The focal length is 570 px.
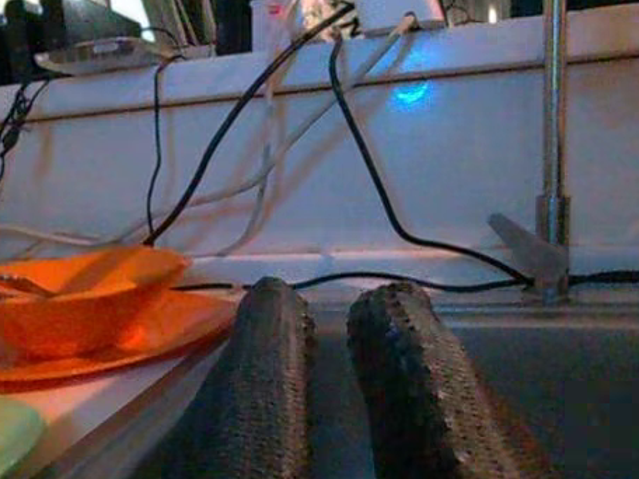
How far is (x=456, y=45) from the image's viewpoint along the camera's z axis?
50.9cm

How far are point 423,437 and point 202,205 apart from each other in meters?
0.574

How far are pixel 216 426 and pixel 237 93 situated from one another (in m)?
0.535

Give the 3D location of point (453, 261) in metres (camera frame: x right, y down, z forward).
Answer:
(0.128, 0.021, 0.546)

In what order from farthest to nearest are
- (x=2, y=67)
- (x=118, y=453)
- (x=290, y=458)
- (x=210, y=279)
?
(x=2, y=67)
(x=210, y=279)
(x=118, y=453)
(x=290, y=458)

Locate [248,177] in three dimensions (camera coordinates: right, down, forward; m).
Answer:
(-0.075, -0.066, 0.595)

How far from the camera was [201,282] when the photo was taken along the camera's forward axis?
614 mm

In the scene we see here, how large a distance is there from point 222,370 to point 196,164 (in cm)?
54.8

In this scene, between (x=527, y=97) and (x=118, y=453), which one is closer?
(x=118, y=453)

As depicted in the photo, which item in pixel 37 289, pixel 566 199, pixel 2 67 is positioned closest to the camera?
pixel 37 289

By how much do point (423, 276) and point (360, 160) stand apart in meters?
0.132

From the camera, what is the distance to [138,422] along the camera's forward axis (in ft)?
1.058

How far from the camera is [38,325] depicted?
38.1cm

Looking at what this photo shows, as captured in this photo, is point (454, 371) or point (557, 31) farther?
point (557, 31)

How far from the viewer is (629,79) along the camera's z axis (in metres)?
0.495

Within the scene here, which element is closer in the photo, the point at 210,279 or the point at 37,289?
the point at 37,289

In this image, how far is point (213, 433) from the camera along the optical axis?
0.206 ft

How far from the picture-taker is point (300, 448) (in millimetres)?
63

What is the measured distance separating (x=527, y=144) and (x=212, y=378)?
50.6 centimetres

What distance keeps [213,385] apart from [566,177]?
0.517 metres

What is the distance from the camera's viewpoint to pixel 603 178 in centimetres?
51.7

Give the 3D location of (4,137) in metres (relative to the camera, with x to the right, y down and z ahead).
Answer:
(-0.356, -0.115, 0.624)

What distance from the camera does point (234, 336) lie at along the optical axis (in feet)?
0.273
